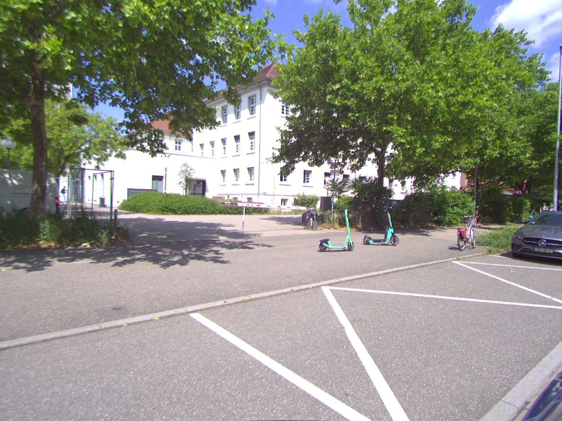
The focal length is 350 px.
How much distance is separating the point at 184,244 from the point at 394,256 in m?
5.55

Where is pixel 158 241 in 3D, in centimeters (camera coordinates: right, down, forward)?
(-343, 82, 982)

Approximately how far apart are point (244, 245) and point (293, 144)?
10.2 metres

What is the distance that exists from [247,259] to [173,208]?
54.4 feet

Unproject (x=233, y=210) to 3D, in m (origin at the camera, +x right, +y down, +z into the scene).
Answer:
(-3.53, -0.02, 25.75)

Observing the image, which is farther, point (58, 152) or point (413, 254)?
point (58, 152)

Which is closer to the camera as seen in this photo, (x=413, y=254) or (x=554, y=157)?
(x=413, y=254)

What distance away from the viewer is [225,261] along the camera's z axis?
7.44 metres

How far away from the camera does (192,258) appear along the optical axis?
766cm

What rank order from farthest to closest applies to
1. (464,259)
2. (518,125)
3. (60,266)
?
1. (518,125)
2. (464,259)
3. (60,266)

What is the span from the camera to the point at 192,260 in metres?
7.36

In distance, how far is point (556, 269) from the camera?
8389mm

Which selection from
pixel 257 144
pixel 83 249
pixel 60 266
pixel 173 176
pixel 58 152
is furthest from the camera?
pixel 173 176

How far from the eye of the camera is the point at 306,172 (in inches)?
1356

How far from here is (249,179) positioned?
33.3 meters

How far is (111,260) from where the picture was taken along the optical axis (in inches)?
274

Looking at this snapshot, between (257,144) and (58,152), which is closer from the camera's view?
(58,152)

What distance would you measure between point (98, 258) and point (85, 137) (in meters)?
13.9

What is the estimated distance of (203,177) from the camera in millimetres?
36464

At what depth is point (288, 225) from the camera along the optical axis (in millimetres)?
16130

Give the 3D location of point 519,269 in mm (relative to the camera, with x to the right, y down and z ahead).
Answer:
(5615, 1341, 8166)

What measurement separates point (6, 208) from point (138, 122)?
516 cm

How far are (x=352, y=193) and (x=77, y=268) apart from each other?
42.6ft
